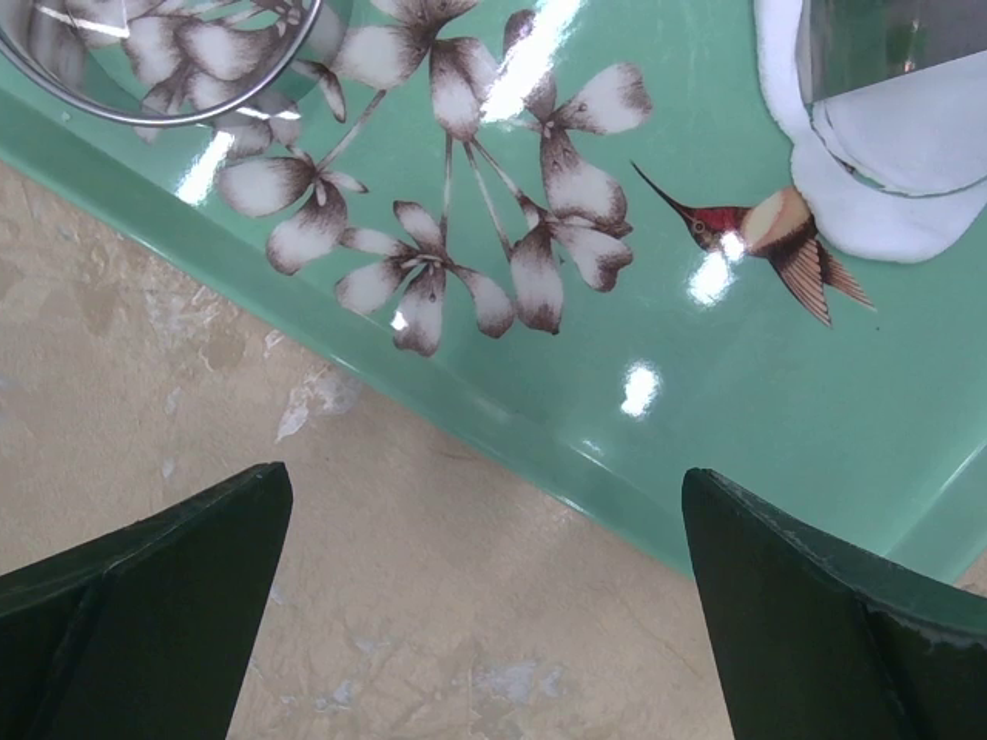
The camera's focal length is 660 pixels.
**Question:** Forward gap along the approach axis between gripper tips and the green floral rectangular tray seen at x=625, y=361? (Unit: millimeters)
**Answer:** 56mm

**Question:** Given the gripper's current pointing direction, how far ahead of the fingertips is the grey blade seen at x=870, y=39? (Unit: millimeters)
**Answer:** 99mm

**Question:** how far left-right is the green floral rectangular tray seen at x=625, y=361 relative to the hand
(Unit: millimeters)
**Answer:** Right by 40mm

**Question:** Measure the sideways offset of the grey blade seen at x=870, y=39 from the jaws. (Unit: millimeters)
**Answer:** Right by 100mm

